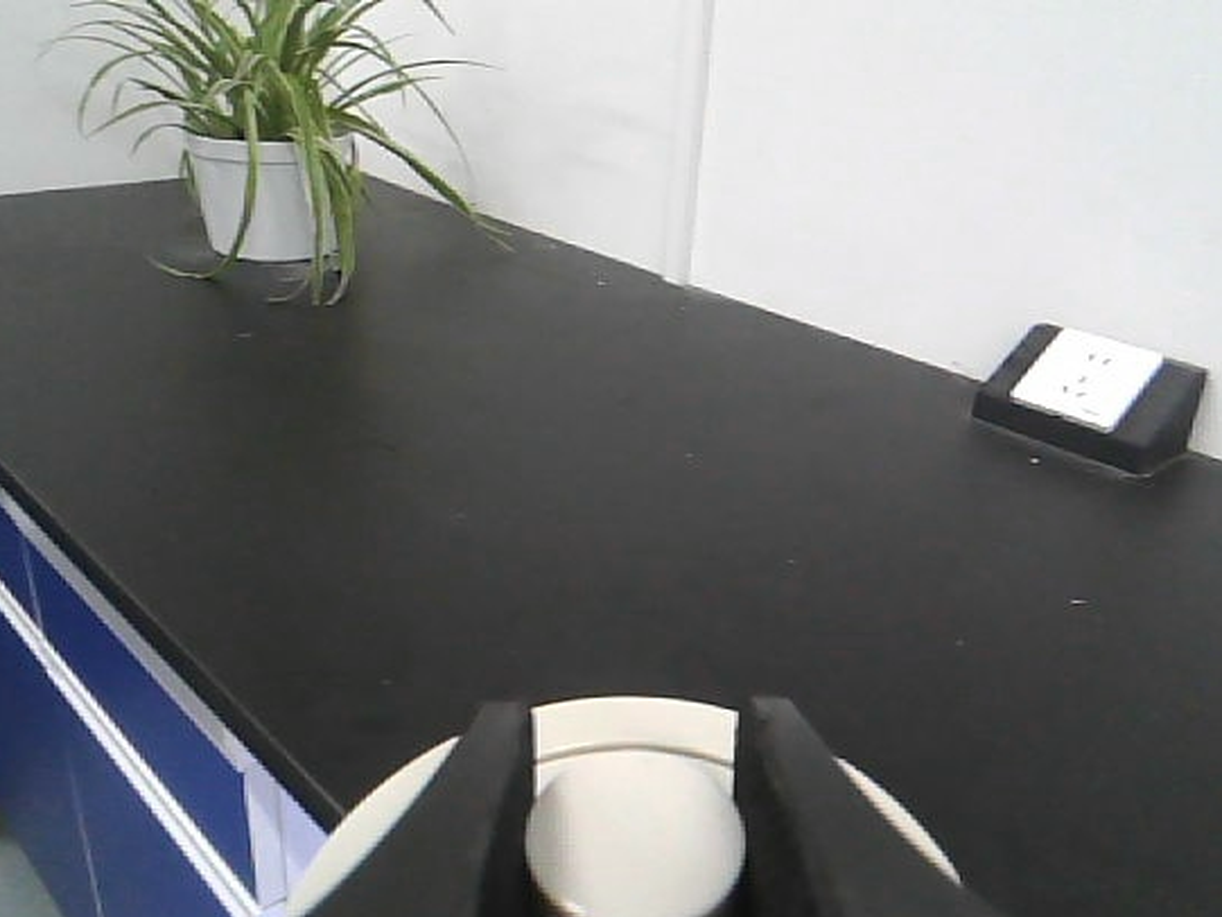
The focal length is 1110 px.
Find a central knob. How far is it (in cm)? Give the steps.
Position in the image: (633, 834)
Edge pixels: (538, 900), (730, 900)
Size in pixels = 730 - 538 = 192 px
Real size ~ 1.8 cm
Distance = focal length * real size / size in pixels = 1110 * 1.8 / 192 = 10.4 cm
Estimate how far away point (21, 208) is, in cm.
136.0
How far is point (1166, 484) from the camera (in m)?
0.847
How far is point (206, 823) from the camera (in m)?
0.752
